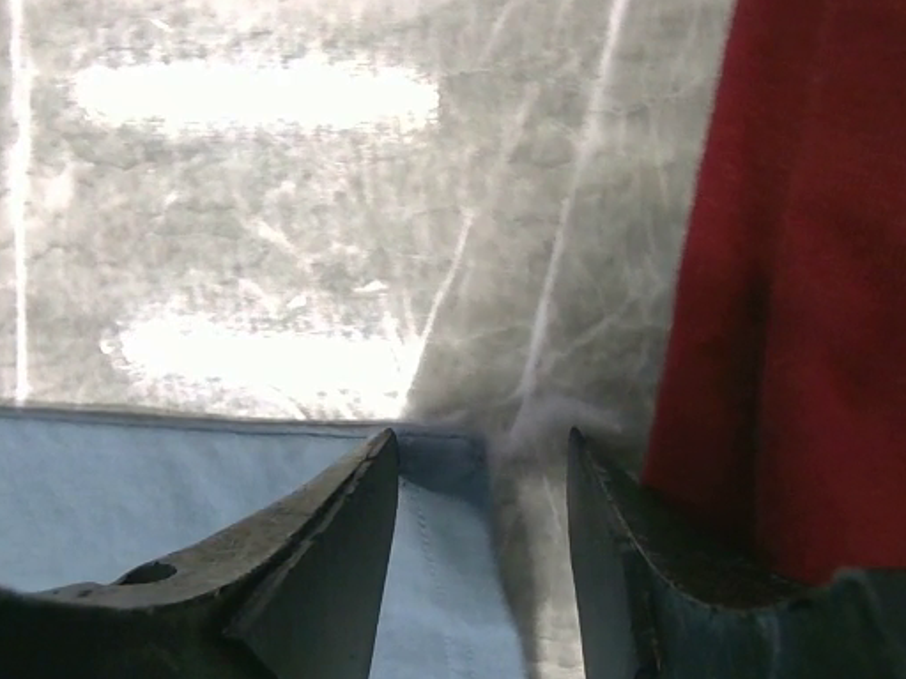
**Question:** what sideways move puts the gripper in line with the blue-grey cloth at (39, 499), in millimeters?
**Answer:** Left 118 mm

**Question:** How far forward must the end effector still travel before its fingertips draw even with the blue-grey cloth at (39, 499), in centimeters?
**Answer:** Roughly 0.7 cm

